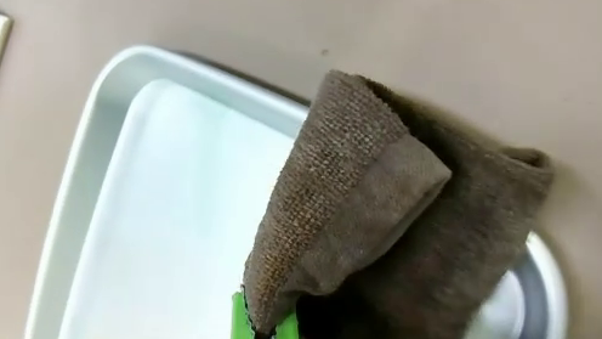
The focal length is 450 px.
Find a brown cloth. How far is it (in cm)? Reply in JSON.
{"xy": [357, 179], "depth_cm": 11.7}
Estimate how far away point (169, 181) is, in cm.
27.0
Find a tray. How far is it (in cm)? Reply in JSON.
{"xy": [181, 147], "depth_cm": 26.4}
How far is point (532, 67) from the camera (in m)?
0.152
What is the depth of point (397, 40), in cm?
18.9
